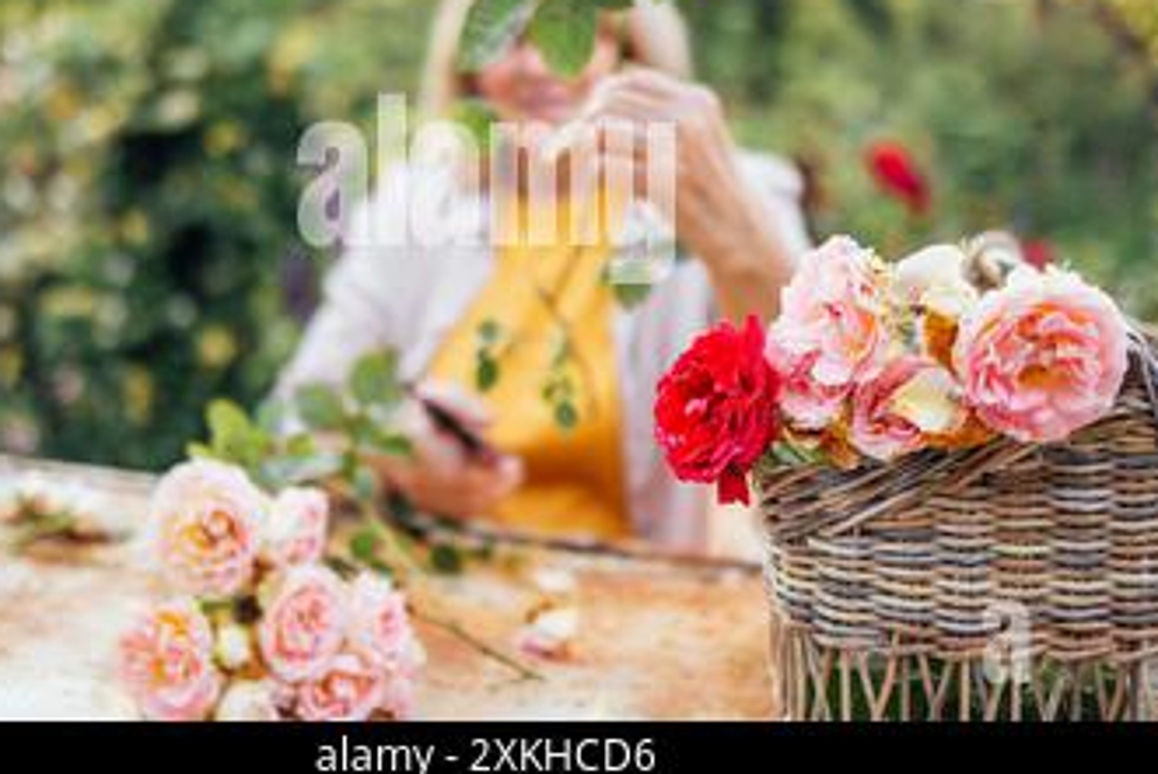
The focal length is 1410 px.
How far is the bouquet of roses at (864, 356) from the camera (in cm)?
96.5
